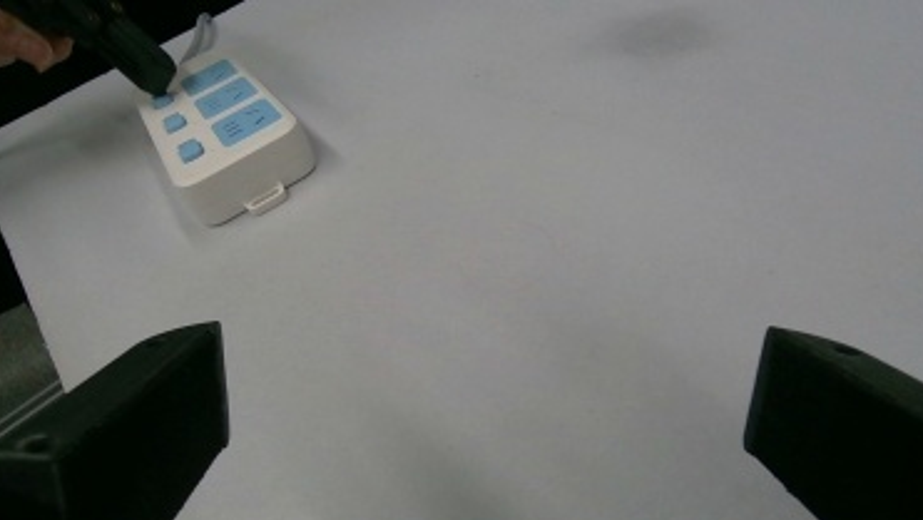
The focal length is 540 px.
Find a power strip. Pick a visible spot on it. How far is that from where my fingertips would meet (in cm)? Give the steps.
Where the fingertips would meet: at (472, 329), depth ≈ 11.2 cm
Power strip: at (230, 143), depth ≈ 28.0 cm
Forward = object depth - fingertip depth = 28.0 - 11.2 = 16.8 cm
Right of the fingertips ≈ -11.2 cm
Down from the fingertips ≈ -8.7 cm
Distance = √(forward² + right² + down²) = √(16.8² + (-11.2)² + (-8.7)²) = 22.0 cm
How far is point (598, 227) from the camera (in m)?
0.22
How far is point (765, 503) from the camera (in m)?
0.14
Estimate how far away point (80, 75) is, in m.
0.52
